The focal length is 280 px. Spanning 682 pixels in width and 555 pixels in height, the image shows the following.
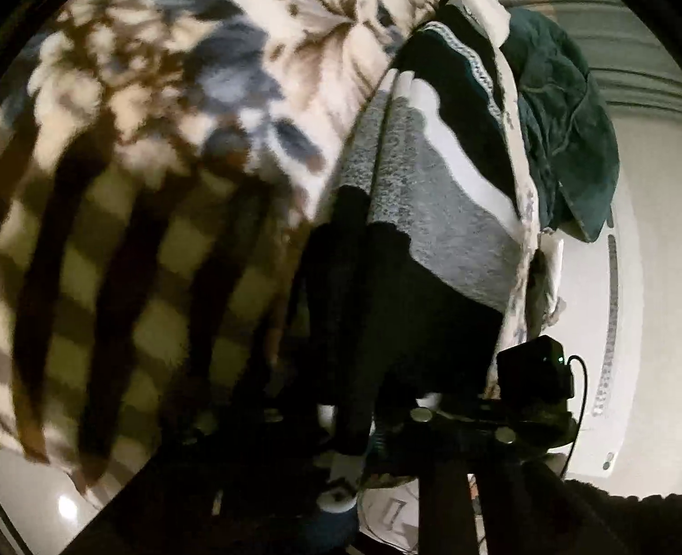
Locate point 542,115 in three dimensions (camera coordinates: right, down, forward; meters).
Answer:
(0.600, -0.496, 0.560)

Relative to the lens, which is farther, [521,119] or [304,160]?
[521,119]

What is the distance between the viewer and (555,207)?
68.3cm

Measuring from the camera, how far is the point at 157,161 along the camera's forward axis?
81 mm

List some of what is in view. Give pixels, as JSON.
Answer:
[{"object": "blanket", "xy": [116, 171]}]

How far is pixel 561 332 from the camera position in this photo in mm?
687

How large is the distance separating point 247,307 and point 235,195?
0.160ft

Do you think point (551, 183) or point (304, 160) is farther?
point (551, 183)

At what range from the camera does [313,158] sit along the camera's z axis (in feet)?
0.437

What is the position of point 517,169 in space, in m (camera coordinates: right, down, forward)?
(0.365, -0.229, 0.460)

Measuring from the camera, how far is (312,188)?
0.443 feet

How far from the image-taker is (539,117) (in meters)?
0.553

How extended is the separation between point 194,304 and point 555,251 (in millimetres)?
855

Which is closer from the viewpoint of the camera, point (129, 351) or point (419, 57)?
point (129, 351)

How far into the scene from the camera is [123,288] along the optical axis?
7.8 cm

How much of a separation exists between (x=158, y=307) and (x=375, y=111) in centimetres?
15.8

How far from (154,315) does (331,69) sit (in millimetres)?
160

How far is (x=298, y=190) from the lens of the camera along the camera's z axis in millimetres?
129
